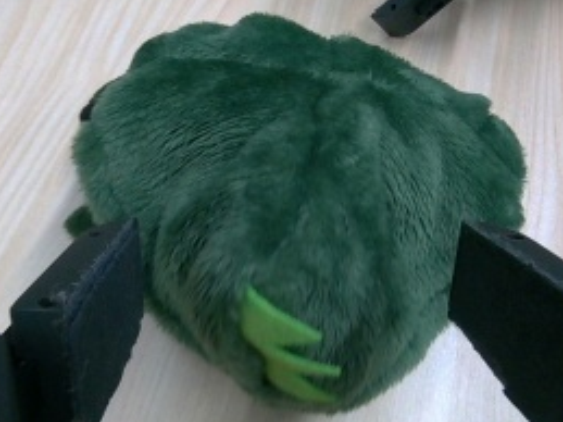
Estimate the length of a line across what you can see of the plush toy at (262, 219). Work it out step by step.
Actual span: about 11.8 cm
Edges: (176, 334), (389, 53)
Span in the image = sqrt((389 - 176)^2 + (334 - 53)^2) = 353 px
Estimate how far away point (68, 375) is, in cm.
6.8
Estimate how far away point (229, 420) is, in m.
0.168
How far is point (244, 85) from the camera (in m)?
0.147
